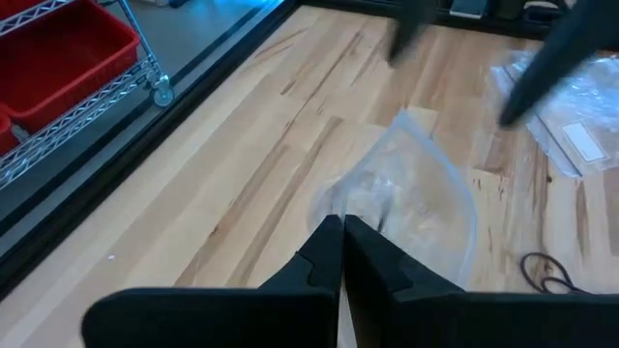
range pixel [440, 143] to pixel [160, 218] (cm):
33.1
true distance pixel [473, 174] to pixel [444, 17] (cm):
33.6
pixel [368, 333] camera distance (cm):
7.3
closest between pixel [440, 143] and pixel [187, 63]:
pixel [440, 143]
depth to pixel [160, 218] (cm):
33.7
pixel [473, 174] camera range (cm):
34.3
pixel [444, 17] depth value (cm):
53.4
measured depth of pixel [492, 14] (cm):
51.0
